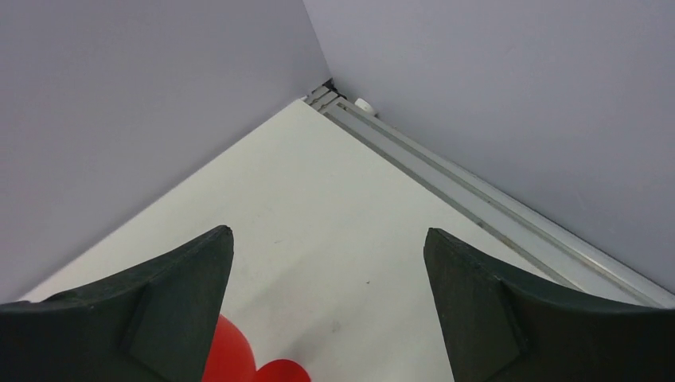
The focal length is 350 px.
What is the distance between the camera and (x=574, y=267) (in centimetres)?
31.5

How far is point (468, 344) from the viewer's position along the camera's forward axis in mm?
101

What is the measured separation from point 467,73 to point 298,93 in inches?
13.89

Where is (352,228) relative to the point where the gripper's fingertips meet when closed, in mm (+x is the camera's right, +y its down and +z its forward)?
(24, 27, 266)

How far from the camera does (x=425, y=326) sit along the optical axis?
0.32 meters

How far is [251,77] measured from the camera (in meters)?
0.57

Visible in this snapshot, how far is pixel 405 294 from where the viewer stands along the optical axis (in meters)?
0.34

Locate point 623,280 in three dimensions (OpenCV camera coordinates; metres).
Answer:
(0.251, 0.078, 0.296)

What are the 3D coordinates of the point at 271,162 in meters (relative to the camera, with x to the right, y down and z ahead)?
(-0.099, -0.043, 0.543)

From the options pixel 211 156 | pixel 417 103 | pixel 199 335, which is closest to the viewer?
pixel 199 335

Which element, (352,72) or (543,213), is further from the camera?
(352,72)

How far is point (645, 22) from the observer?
8.27 inches

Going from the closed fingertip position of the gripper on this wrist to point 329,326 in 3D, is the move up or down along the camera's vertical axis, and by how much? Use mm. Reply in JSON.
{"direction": "down", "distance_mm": 120}

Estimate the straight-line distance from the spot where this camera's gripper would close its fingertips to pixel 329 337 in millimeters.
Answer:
231

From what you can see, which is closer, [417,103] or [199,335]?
[199,335]

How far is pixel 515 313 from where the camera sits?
7.6 cm

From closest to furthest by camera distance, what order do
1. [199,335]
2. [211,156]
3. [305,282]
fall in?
1. [199,335]
2. [305,282]
3. [211,156]

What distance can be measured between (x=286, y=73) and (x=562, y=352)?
606 millimetres

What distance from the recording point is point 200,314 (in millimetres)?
113

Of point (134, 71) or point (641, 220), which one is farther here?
point (134, 71)

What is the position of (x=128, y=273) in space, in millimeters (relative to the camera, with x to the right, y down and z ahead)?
(-55, 22, 91)

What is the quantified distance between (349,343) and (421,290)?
0.286ft

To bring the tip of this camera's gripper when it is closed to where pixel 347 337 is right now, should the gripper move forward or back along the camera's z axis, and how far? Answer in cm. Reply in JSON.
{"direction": "forward", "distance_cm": 18.7}

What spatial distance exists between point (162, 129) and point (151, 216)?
0.468 feet

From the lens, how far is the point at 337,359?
0.33m

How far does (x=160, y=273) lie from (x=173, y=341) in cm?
1.9

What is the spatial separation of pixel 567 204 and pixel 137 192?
60.8 cm
